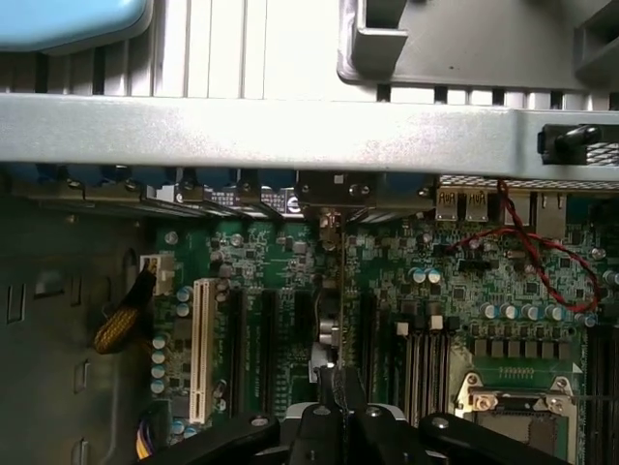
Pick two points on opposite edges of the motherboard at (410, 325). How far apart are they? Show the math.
Real size: about 27.6 cm
Endpoints: (155, 316), (588, 332)
Size in pixels = sqrt((588 - 155)^2 + (332 - 316)^2) = 433 px
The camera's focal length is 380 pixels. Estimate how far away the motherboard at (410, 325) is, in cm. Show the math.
Depth = focal length * real size / size in pixels = 380 * 27.6 / 433 = 24.2 cm
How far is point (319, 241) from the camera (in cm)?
24.3
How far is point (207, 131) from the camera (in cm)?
9.1
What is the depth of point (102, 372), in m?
0.200
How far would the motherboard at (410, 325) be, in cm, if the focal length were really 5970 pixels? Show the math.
Depth = focal length * real size / size in pixels = 5970 * 27.6 / 433 = 380.5 cm
